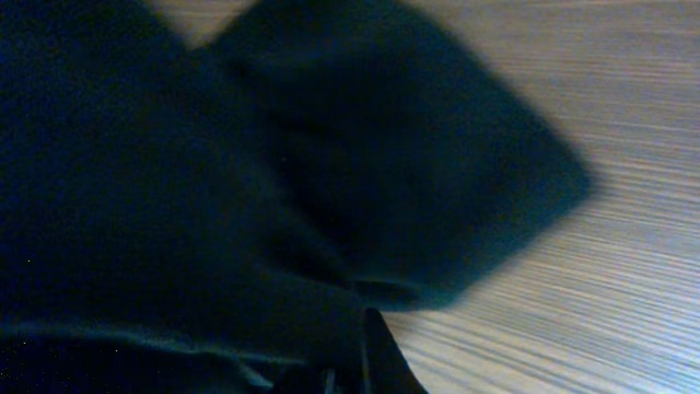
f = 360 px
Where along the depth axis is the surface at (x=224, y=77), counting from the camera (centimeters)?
18.2 centimeters
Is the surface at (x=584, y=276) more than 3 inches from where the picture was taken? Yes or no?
yes
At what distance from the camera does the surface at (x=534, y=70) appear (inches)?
5.3 inches
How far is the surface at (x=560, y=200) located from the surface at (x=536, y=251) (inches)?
0.8 inches
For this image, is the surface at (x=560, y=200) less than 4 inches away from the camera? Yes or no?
no
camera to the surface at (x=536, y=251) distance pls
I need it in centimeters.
13.5 centimeters
